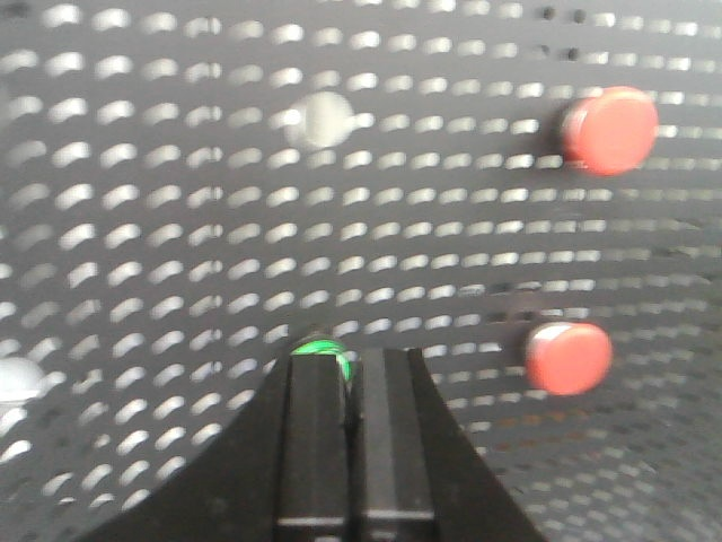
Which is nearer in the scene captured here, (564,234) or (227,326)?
(227,326)

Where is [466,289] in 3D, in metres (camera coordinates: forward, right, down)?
(0.273, 0.058, 0.021)

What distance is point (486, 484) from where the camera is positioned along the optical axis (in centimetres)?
7.4

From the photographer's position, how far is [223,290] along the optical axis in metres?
0.237

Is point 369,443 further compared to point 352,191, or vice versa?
point 352,191

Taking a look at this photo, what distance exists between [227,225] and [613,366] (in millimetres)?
230

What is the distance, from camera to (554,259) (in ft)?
0.930

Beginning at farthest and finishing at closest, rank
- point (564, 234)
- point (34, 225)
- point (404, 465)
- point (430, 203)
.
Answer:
point (564, 234)
point (430, 203)
point (34, 225)
point (404, 465)

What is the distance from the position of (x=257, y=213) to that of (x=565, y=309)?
17.1cm

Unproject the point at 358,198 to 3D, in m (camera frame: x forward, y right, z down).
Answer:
(0.242, 0.004, -0.021)

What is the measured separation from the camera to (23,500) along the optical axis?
0.242 m

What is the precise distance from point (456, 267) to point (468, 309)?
0.025 metres

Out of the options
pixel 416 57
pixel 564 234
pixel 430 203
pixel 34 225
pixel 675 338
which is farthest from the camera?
pixel 675 338

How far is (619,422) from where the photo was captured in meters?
0.332

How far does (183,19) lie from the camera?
0.205 meters

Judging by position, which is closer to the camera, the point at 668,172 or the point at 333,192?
the point at 333,192

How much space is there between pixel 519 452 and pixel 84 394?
22.8 cm

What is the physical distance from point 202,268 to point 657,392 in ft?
0.905

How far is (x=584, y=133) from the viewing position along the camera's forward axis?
24.0 centimetres

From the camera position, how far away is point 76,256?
0.218 metres

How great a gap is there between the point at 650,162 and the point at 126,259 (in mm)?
253

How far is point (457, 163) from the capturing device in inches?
9.91

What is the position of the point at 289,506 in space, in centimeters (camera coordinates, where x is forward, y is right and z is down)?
(7.2, -0.8, 3.3)
